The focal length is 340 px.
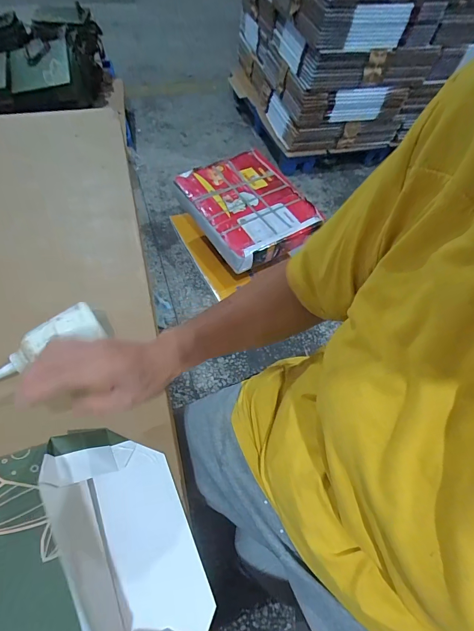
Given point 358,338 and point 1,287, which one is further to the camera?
point 1,287

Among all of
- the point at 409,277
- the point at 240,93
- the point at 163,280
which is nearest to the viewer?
the point at 409,277

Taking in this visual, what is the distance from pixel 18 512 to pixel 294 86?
6.247 feet

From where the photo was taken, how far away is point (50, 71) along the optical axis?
1451mm

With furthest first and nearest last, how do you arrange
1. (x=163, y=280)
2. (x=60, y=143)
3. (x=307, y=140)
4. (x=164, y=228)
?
(x=307, y=140)
(x=164, y=228)
(x=163, y=280)
(x=60, y=143)

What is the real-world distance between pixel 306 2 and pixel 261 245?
3.211 ft

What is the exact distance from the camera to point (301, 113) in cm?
173.2

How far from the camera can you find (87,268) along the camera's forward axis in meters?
0.643

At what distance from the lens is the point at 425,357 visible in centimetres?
19.4

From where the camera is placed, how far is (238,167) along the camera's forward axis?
5.008ft

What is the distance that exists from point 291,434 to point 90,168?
620 mm

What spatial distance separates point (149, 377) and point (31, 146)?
61.9 centimetres

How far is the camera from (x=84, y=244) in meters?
0.638

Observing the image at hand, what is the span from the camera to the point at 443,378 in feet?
0.607

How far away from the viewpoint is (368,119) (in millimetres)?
1778

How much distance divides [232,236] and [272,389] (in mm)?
968

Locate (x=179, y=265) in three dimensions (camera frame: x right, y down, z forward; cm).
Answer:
(-25.4, -18.5, 150.8)

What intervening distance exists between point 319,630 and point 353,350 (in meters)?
0.311

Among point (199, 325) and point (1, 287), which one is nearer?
point (199, 325)

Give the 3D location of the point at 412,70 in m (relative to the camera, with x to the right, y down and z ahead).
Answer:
(0.722, -0.977, 1.662)

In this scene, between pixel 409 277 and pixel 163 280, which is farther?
pixel 163 280

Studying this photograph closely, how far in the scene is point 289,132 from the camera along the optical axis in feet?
5.959

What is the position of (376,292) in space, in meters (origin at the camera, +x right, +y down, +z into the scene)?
(0.092, -0.011, 0.237)
